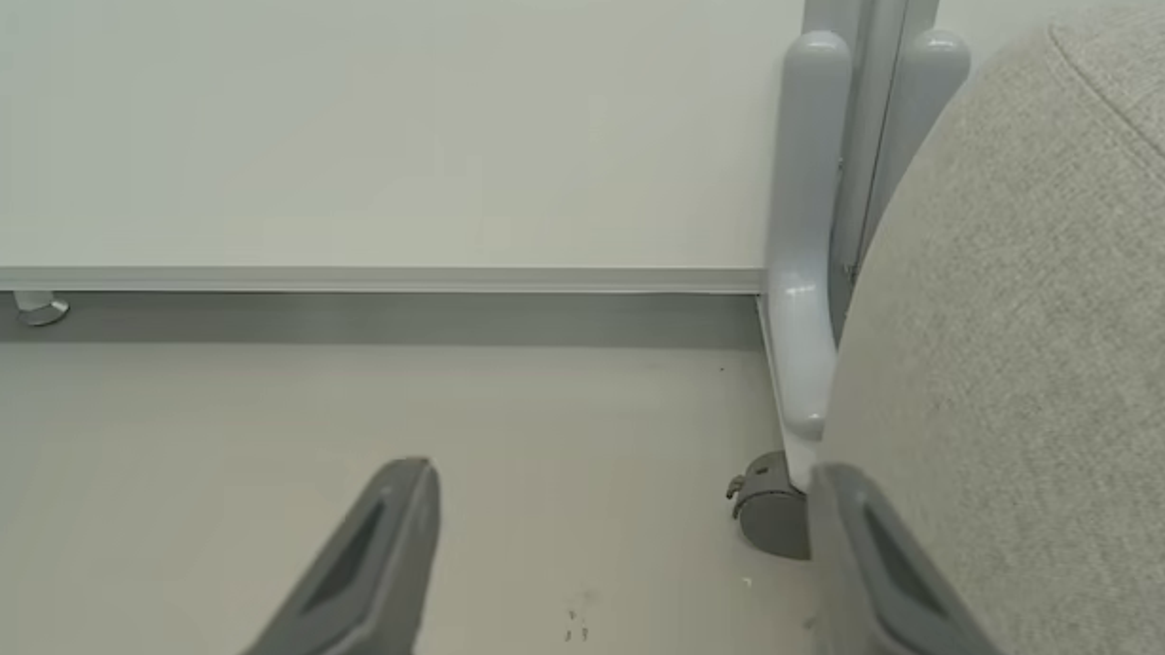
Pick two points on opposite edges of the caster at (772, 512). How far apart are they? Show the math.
Actual span ≈ 5.9 cm
Edges: (751, 463), (792, 559)
Span in the image = √((792 − 751)² + (559 − 463)²) = 104 px
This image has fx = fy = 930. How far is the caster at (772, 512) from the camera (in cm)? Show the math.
Distance from the camera = focal length × actual span ÷ span in the image = 930 × 5.9 ÷ 104 = 52.8 cm
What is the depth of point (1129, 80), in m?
0.23
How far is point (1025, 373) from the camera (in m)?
0.21
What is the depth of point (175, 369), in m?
0.70
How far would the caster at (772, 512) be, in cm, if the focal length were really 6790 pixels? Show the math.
Distance from the camera = focal length × actual span ÷ span in the image = 6790 × 5.9 ÷ 104 = 385.2 cm
